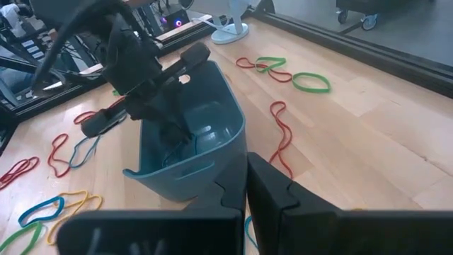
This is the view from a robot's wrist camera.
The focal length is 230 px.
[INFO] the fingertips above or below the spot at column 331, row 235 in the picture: above
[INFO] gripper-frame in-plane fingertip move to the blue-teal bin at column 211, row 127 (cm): 3.4 left / 7.3 down
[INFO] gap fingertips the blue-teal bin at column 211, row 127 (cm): 26.0
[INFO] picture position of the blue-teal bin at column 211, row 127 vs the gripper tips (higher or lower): higher
